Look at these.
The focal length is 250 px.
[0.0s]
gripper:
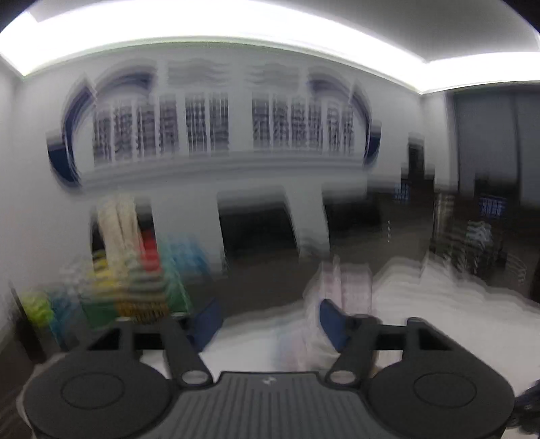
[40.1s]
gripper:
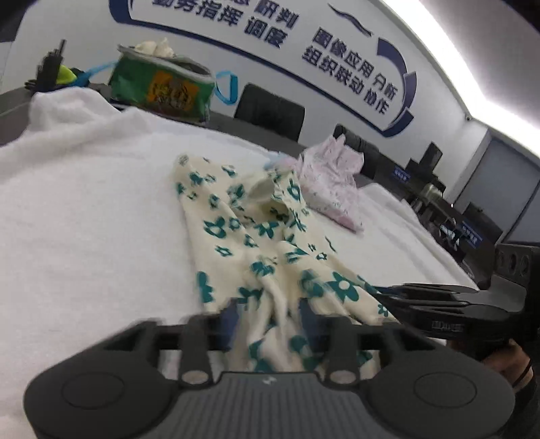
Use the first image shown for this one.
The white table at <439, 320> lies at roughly 0.4 m from the camera.
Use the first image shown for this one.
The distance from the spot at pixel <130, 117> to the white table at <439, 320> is 2.0 m.
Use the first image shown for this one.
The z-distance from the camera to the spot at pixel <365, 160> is 2.3 m.
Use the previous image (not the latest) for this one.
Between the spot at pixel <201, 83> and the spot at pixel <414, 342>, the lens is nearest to the spot at pixel <414, 342>.
